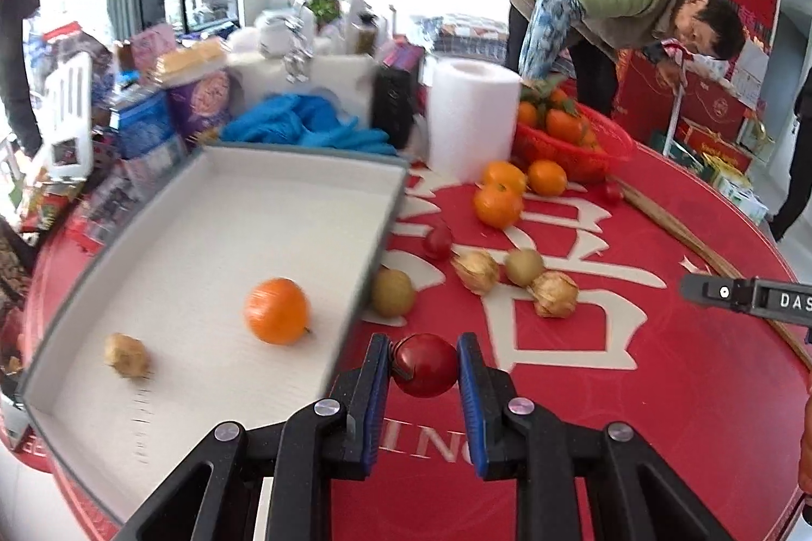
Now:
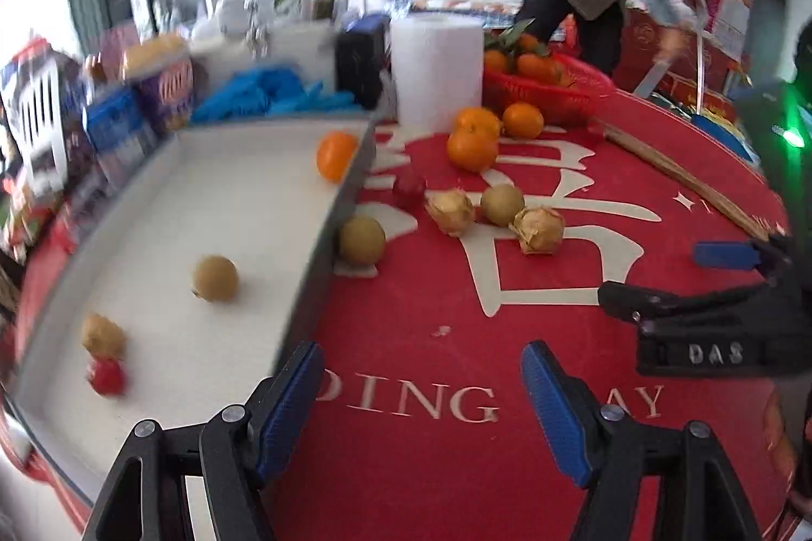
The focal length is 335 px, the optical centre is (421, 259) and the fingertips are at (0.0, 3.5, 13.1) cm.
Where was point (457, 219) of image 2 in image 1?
[482, 280]
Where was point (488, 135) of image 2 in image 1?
[515, 192]
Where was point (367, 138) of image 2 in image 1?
[400, 185]
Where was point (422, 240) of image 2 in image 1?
[447, 294]
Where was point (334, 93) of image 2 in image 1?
[368, 129]
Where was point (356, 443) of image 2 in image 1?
[378, 479]
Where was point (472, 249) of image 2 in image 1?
[492, 308]
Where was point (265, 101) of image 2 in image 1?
[299, 128]
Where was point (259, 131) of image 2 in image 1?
[293, 160]
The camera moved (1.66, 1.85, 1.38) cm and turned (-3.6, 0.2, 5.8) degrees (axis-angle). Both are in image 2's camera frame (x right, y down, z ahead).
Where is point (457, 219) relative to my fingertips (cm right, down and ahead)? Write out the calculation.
Same point in image 1: (482, 280)
Lens distortion: small
With the camera's turn undone = (482, 280) rotated by (3.6, -0.2, -5.8) degrees = (481, 253)
Parallax in y = 253 − 219 = 34 px
Pixels from centre = 253 − 259 = -6 px
Depth = (focal length × move down − pixels from centre × move ahead) ÷ parallax = (335 × 1.85 − (-6) × 1.38) ÷ 34 = (619.75 − (-8.28)) ÷ 34 = 628.03 ÷ 34 = 18.5 cm
Right of the camera = (x − centre x) × depth ÷ focal length = (457 − 421) × 18.5 ÷ 335 = 2.0 cm
Down from the camera = (y − centre y) × depth ÷ focal length = (219 − 259) × 18.5 ÷ 335 = -2.2 cm
From the fingertips = (right, down, depth) − fingertips = (2.0, -2.2, 18.5) − (0.0, 3.5, 13.1) = (2.0, -5.7, 5.4) cm
Between the fingers? no
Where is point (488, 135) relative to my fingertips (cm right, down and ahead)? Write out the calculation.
Same point in image 1: (515, 192)
Lens distortion: too large to triangulate
Depth by eye ≈ 22.7 cm
Right of the camera ≈ 4.8 cm
Down from the camera ≈ -9.0 cm
From the fingertips = (right, down, depth) − fingertips = (4.8, -9.0, 22.7) − (0.0, 3.5, 13.1) = (4.8, -12.5, 9.6) cm
Between the fingers? no
